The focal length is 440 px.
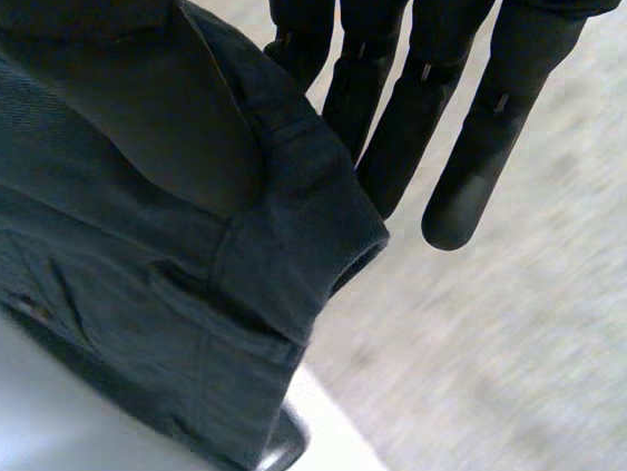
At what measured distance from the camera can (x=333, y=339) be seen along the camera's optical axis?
56.0 centimetres

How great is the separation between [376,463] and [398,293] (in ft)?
0.66

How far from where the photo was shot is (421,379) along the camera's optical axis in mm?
521

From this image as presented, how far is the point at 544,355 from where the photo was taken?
1.579ft

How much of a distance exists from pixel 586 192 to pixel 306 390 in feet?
1.29

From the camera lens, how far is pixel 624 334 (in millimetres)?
459

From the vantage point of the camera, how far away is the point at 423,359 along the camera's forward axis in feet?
1.72

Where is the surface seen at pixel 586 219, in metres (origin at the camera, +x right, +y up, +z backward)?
(0.301, 0.017, -0.481)

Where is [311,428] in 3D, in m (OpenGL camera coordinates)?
(-0.002, -0.212, -0.481)

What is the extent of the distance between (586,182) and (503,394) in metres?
0.25

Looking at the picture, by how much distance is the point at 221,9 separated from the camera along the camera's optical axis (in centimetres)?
67.0

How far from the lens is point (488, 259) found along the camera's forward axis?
0.51 m

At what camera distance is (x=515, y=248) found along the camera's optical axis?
0.50 meters

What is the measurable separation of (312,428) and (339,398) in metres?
0.08

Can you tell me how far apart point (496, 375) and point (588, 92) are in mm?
336

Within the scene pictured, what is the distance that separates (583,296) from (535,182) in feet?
0.45

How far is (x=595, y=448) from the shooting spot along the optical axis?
18.00 inches

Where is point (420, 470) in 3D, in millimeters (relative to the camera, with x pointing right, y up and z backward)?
(125, -275, -511)
